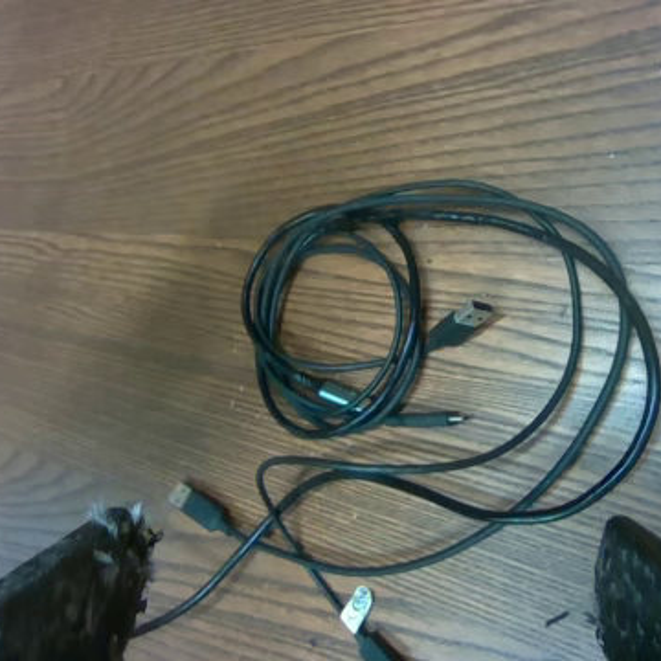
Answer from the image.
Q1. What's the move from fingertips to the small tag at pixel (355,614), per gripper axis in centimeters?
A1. 1.3 cm left, 17.3 cm down, 13.1 cm forward.

